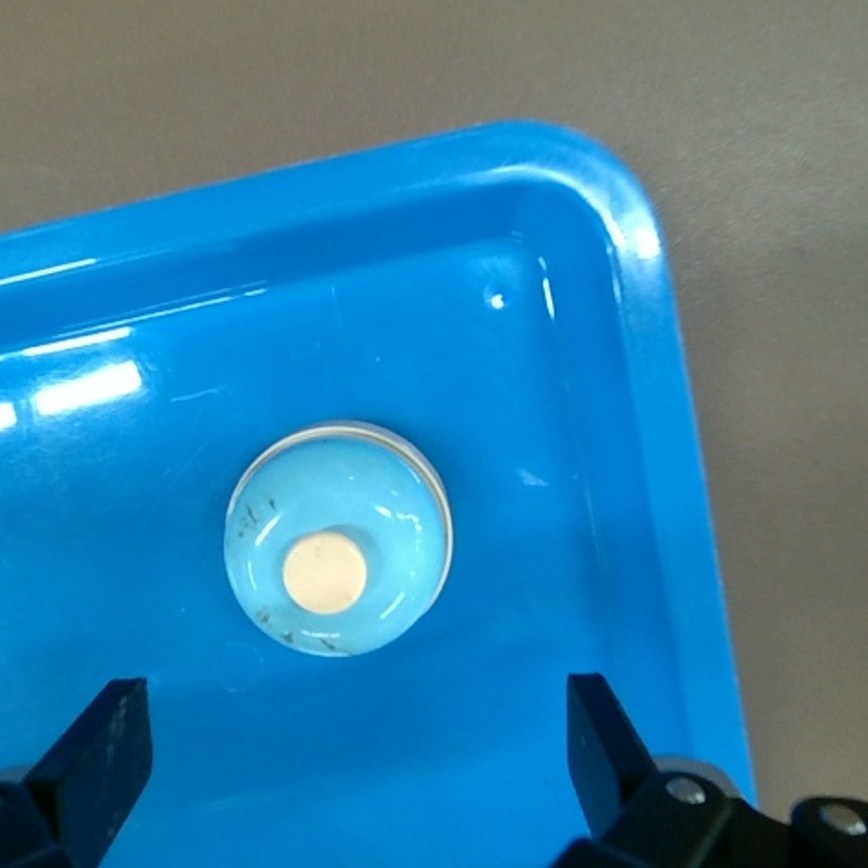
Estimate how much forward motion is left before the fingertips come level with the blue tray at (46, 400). 5.4cm
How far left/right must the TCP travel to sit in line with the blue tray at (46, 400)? Left 9.5cm
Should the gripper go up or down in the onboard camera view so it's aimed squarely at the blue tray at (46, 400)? Up
